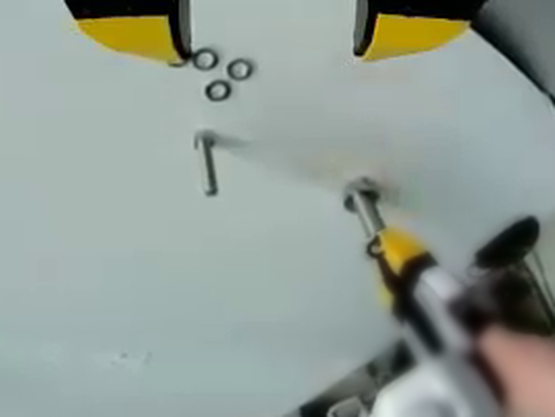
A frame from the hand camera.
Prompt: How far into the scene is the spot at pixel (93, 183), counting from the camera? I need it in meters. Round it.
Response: Depth: 0.34 meters.

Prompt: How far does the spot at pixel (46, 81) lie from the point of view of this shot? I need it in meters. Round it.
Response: Somewhere near 0.26 meters.

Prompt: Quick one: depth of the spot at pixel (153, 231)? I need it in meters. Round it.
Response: Approximately 0.40 meters.

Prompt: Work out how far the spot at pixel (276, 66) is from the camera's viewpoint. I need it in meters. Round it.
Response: Roughly 0.30 meters.

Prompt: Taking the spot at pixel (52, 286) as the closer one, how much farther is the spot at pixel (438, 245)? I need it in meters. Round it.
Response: Around 0.11 meters, I think.

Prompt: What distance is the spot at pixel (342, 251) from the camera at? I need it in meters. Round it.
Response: It's about 0.50 meters away.

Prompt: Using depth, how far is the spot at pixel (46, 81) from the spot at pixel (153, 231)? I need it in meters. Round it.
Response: roughly 0.18 meters

